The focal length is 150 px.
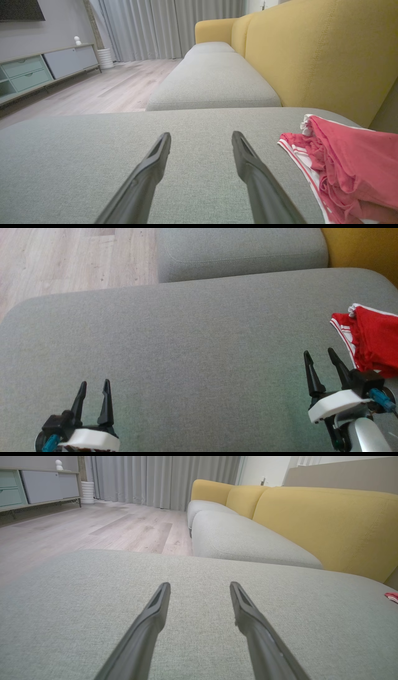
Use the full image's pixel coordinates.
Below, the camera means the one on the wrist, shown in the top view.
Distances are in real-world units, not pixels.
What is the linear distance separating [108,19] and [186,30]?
1688 millimetres

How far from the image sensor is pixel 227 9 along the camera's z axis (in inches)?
116.91

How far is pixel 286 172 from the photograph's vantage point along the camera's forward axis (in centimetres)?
23.1

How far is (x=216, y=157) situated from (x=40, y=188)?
11.37 inches

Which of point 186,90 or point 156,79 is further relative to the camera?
point 156,79

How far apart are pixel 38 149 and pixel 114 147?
181 mm

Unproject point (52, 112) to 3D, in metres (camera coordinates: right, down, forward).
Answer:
(-1.439, -0.126, 1.448)

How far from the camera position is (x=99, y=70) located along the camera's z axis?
2.896 meters

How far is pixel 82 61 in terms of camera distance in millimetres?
2289

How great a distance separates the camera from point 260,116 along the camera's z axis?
388 mm

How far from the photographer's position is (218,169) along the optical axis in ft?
0.797

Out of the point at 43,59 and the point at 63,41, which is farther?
the point at 63,41

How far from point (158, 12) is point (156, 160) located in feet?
12.683

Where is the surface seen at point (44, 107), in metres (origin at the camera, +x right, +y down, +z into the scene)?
(-1.634, -0.182, 1.559)

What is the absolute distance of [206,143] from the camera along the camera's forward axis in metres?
0.296

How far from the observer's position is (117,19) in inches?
125.41

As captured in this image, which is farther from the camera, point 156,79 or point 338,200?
point 156,79
